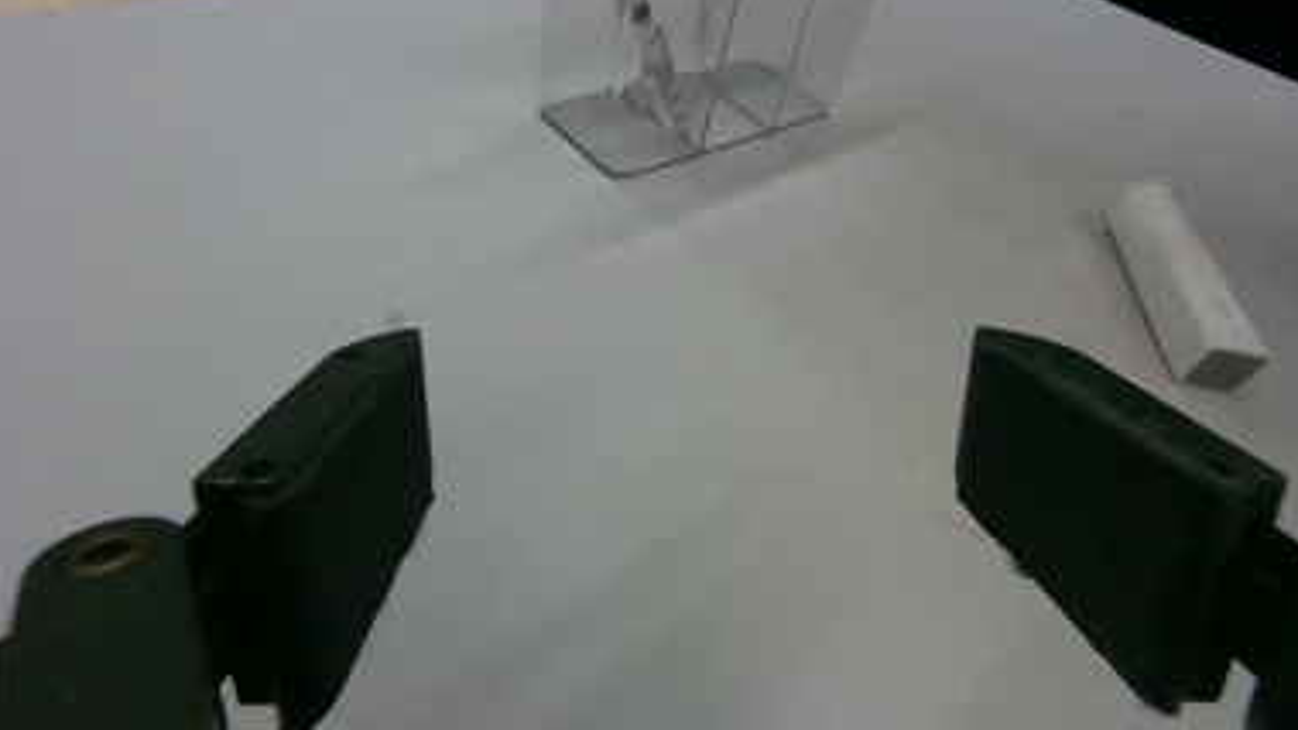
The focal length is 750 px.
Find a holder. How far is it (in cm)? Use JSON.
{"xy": [710, 1], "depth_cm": 25.0}
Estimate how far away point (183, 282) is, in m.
0.218
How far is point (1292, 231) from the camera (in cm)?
33.0
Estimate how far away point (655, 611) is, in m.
0.168
